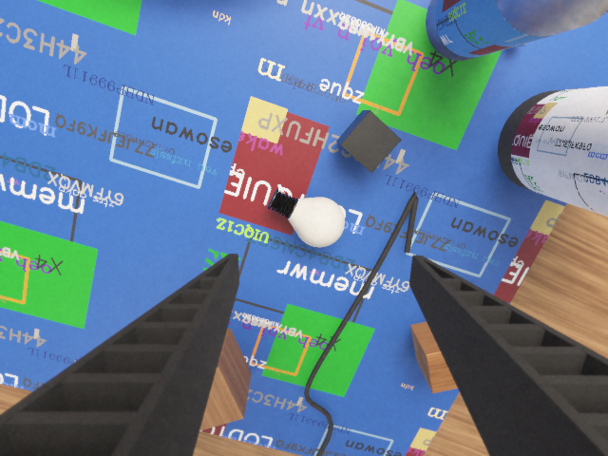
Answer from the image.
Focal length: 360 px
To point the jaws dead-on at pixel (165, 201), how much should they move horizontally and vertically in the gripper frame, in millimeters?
left: 94 and up: 1
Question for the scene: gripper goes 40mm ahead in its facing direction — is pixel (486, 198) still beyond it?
Yes.
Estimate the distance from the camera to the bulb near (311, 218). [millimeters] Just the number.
205
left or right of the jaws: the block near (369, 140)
right
